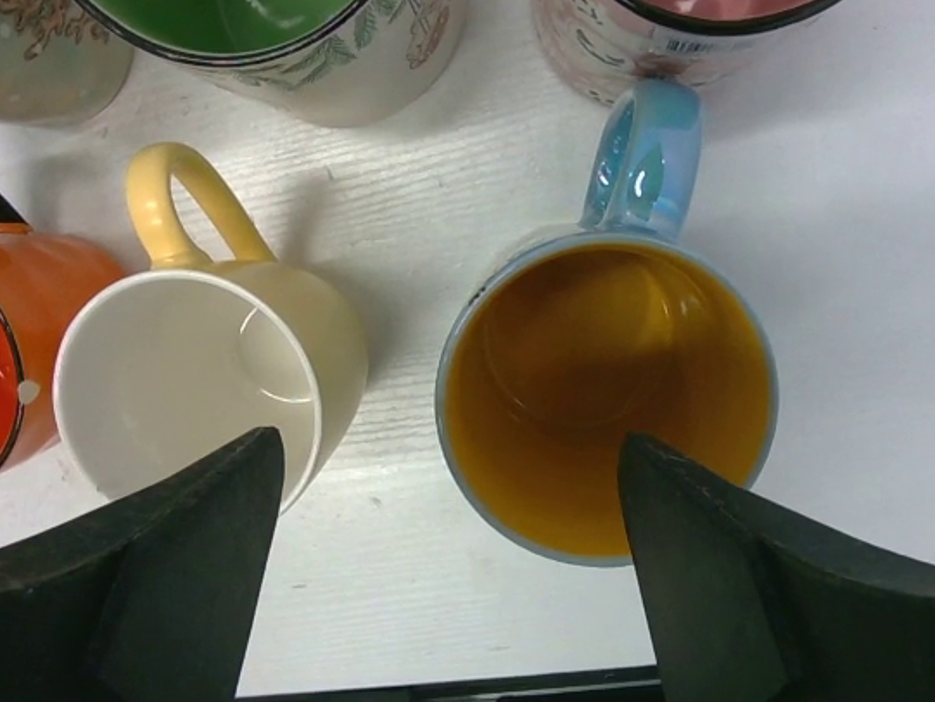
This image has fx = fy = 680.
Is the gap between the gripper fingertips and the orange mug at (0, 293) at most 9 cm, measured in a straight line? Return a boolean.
false
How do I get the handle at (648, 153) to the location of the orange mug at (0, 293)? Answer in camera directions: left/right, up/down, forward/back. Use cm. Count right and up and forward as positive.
[-19.2, -3.0, +4.4]
